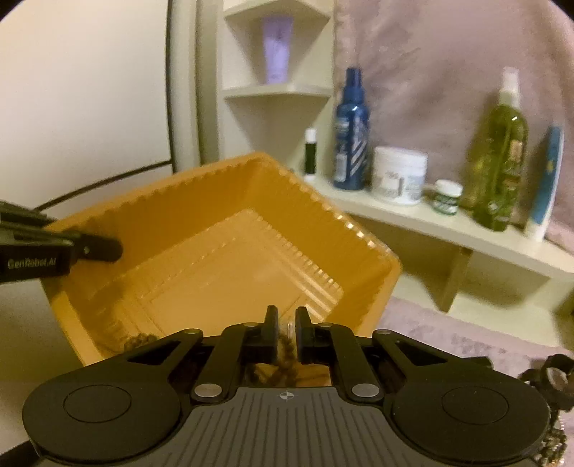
point (89, 142) depth - 36.6 cm
which farther point (209, 158) vs point (412, 313) - point (209, 158)
estimated depth of point (155, 114) - 45.3 cm
point (199, 396)/point (135, 248) closer to camera - point (199, 396)
